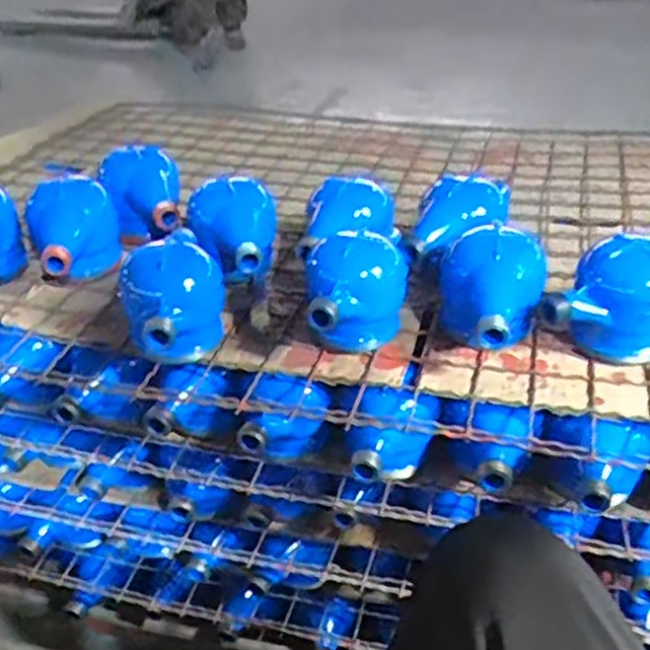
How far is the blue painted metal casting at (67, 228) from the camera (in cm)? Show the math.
Edge pixels: (73, 174), (73, 281)
True size ≈ 10.1 cm
Size in pixels = 281 - 174 = 107 px
Focal length ≈ 720 px
Distance = focal length * true size / size in pixels = 720 * 10.1 / 107 = 68.0 cm
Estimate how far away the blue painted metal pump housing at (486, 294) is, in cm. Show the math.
Edge pixels: (492, 224), (492, 350)
True size ≈ 10.5 cm
Size in pixels = 350 - 224 = 126 px
Distance = focal length * true size / size in pixels = 720 * 10.5 / 126 = 60.0 cm
